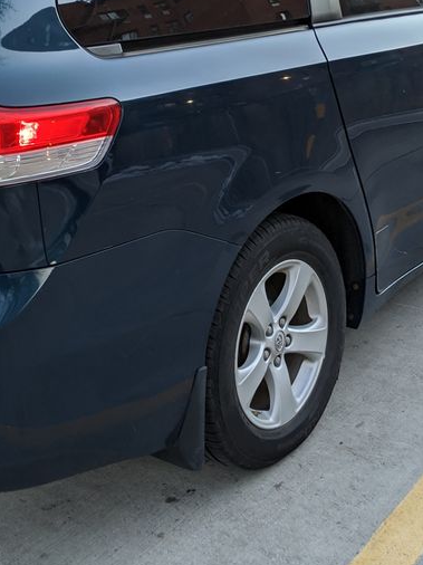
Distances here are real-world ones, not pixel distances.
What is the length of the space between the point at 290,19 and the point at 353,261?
0.86 meters

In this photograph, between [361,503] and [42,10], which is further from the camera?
[361,503]

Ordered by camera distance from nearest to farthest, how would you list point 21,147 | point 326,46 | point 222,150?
point 21,147 < point 222,150 < point 326,46

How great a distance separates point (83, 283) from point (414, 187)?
1633 millimetres

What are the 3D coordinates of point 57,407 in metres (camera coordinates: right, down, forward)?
(-0.35, 0.28, 2.14)

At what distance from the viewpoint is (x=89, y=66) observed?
80.5 inches

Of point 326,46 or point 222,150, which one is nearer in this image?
point 222,150

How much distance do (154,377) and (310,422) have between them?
2.80 ft

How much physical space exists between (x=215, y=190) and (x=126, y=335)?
0.43 m

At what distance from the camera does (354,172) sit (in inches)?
114

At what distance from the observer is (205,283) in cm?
237

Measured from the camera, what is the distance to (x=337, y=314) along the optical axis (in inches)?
119

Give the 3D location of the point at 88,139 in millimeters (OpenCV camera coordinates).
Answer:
(-272, -317, 2013)

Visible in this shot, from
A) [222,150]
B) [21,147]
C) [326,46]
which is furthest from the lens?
[326,46]

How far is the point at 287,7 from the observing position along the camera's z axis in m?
2.67

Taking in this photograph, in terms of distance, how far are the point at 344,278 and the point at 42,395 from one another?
139cm

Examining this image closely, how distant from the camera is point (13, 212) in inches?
76.1

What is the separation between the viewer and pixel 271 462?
288 centimetres

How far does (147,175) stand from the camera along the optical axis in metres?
2.14

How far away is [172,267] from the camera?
2.26m

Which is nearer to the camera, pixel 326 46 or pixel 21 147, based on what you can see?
pixel 21 147

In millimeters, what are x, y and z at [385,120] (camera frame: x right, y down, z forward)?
(585, -543, 3046)

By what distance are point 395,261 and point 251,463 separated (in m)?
0.95
